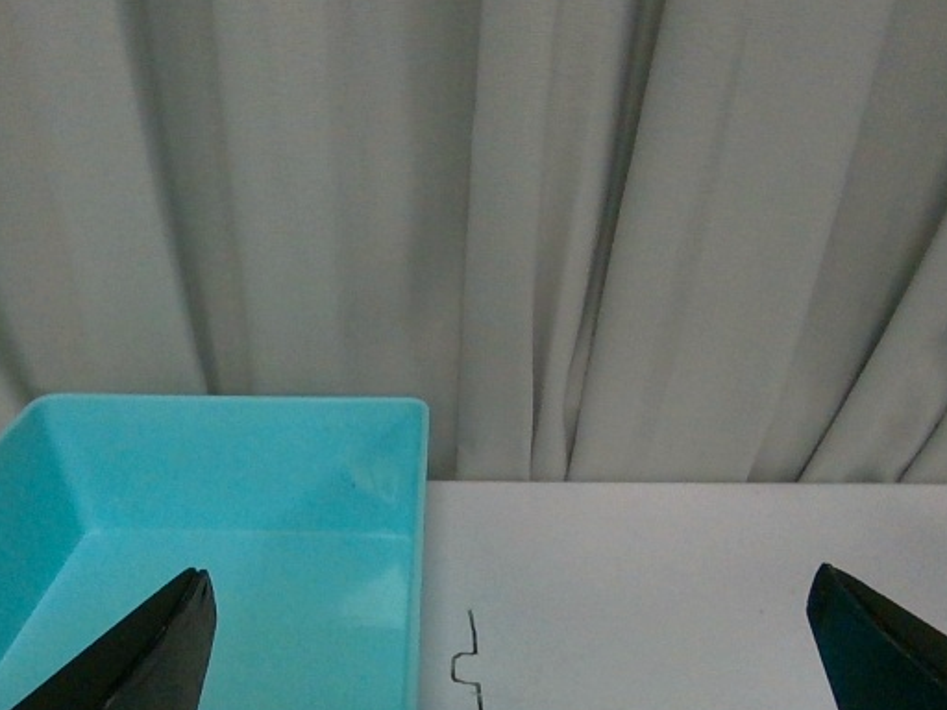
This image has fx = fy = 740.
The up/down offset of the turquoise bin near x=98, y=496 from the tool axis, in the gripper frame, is 217 millimeters down.
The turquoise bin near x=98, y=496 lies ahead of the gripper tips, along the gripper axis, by 317 millimeters.
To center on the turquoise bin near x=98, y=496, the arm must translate left.
